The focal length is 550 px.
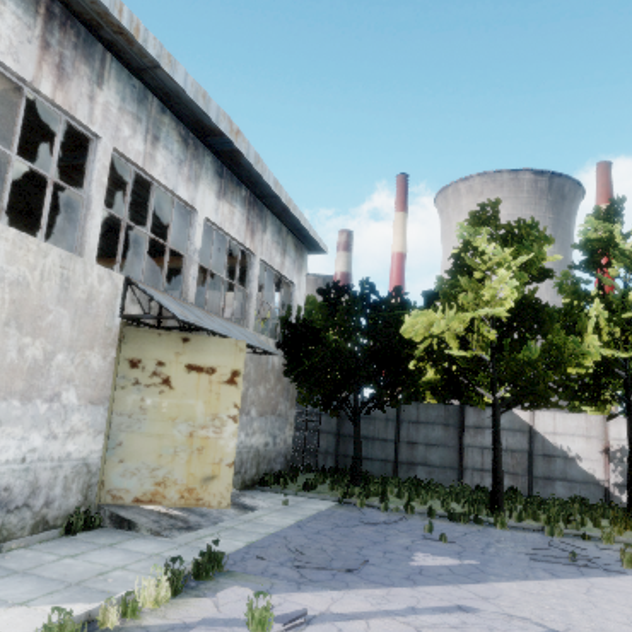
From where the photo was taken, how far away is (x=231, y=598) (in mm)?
7444

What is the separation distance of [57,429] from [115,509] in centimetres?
236

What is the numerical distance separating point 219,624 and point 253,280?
13.3 m

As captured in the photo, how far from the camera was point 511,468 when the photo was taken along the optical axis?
24331mm

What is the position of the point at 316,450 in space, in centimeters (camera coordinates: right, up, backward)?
(-3, -665, -2694)

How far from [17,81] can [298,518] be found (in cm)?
1156

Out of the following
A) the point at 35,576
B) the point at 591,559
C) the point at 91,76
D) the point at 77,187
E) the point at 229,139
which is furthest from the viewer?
the point at 77,187

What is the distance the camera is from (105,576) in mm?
8046

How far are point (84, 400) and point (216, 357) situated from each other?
3017 millimetres

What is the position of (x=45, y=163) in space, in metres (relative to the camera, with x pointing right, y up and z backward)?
(-9.00, 5.04, -17.76)

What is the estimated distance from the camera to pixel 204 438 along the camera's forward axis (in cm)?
1226

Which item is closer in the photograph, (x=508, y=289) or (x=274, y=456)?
(x=508, y=289)

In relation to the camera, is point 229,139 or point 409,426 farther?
point 409,426

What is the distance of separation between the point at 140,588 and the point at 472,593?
5.33 metres

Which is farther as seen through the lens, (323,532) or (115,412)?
(323,532)

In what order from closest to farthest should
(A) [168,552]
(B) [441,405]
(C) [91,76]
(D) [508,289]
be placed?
(A) [168,552] → (C) [91,76] → (D) [508,289] → (B) [441,405]

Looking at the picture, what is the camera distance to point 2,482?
9.07m

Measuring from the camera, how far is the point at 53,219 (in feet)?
75.7

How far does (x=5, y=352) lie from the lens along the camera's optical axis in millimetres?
9105

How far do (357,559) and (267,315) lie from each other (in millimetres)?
20844

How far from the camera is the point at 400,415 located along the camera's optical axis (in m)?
26.0

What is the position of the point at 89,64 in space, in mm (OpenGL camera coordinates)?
(-4619, 5102, -10968)

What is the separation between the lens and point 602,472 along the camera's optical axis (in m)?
23.3
